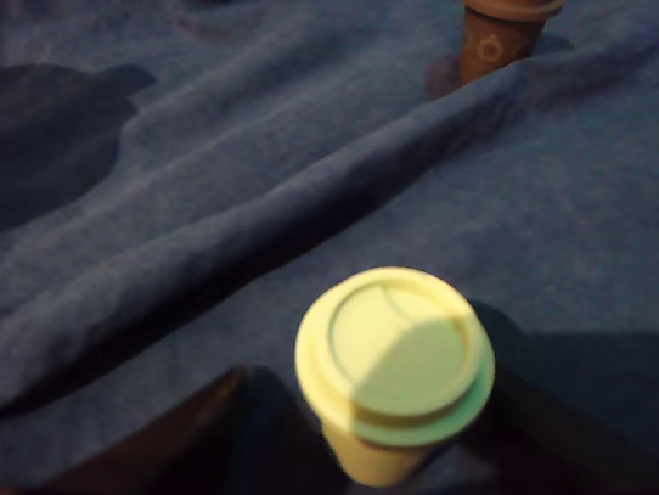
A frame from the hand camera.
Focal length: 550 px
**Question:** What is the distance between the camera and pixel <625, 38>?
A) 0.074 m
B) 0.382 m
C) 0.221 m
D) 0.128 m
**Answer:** C)

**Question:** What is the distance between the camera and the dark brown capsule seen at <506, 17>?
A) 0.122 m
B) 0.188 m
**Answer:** B)

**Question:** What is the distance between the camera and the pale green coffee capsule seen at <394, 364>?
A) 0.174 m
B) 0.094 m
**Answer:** B)

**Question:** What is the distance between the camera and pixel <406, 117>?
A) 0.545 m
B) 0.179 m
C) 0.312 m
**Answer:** B)

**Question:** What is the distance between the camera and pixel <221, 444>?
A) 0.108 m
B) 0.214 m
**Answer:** A)

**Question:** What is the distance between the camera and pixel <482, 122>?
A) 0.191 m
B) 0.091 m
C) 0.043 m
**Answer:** A)

